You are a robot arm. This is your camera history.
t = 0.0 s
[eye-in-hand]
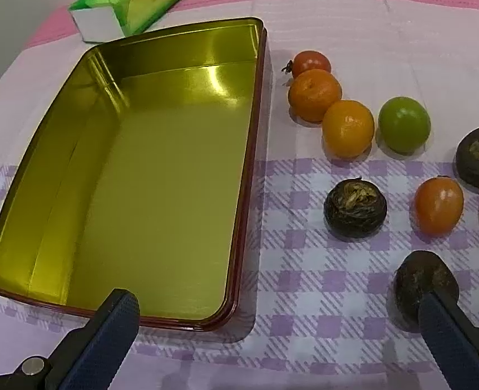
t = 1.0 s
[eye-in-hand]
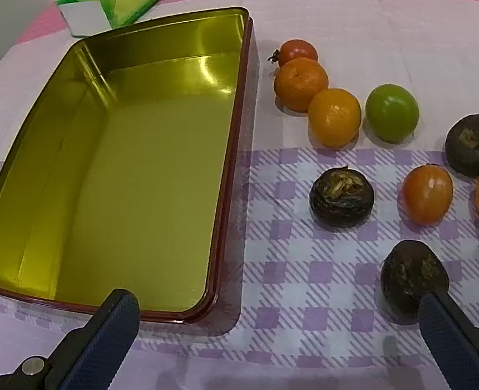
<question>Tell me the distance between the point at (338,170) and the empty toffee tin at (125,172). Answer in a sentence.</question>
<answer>The distance of the point at (338,170) from the empty toffee tin at (125,172) is about 14.9 centimeters.</answer>
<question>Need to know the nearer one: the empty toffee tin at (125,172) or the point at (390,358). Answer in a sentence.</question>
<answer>Of the point at (390,358) and the empty toffee tin at (125,172), the one nearer the lens is the point at (390,358).</answer>
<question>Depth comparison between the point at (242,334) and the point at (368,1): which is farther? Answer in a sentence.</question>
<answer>Between the point at (368,1) and the point at (242,334), the one that lies farther from the camera is the point at (368,1).</answer>
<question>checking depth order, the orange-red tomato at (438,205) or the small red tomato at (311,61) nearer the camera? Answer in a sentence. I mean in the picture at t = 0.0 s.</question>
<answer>Between the orange-red tomato at (438,205) and the small red tomato at (311,61), the one closer to the camera is the orange-red tomato.</answer>
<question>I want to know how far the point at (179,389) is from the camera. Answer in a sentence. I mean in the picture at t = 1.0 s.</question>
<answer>The camera is separated from the point at (179,389) by 16.0 centimeters.</answer>
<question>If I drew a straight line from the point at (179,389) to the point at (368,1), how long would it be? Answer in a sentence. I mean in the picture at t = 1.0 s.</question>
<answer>The distance separating the point at (179,389) and the point at (368,1) is roughly 38.6 centimeters.</answer>
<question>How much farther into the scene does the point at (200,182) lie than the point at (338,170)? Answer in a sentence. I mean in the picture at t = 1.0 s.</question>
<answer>Relative to the point at (338,170), the point at (200,182) is further back by 3.5 centimeters.</answer>
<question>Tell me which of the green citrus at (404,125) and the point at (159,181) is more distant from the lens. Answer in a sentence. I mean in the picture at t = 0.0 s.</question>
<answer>When the green citrus at (404,125) and the point at (159,181) are compared by camera distance, the farther is the point at (159,181).</answer>
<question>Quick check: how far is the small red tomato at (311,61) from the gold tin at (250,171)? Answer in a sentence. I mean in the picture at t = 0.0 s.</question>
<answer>Going straight from the small red tomato at (311,61) to the gold tin at (250,171) covers 12.7 centimeters.</answer>
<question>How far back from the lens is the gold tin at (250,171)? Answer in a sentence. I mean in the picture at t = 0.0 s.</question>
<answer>The camera sees the gold tin at (250,171) at a depth of 17.2 centimeters.</answer>
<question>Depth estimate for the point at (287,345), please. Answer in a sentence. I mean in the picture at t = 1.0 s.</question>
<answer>Relative to the camera, the point at (287,345) sits at a depth of 16.2 centimeters.</answer>
